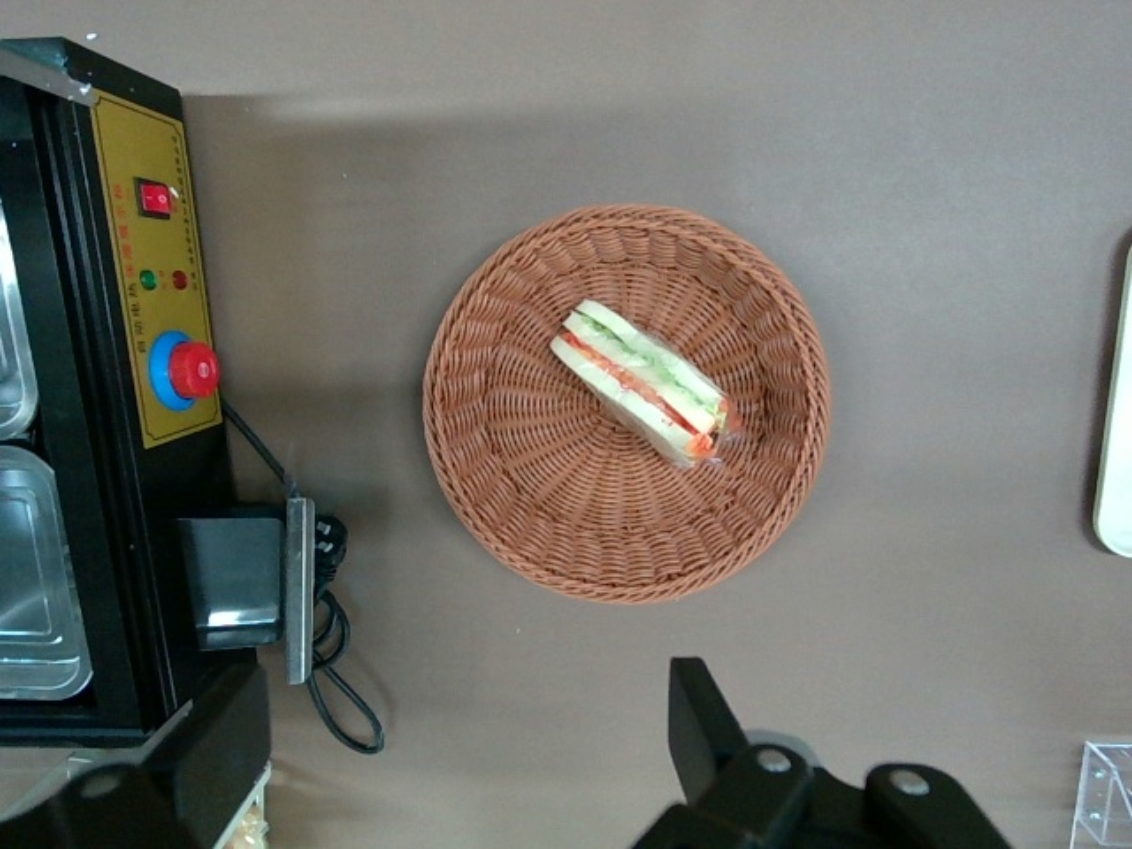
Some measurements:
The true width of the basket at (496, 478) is 29.4 cm.
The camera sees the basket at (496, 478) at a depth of 55.1 cm.
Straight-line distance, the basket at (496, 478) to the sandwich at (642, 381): 16.4 cm.
